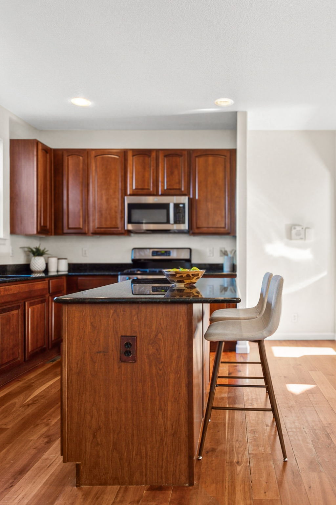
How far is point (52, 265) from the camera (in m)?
4.508
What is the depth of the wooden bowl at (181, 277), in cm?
221.5
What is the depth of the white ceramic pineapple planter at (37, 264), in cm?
441.4
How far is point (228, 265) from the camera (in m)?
4.307
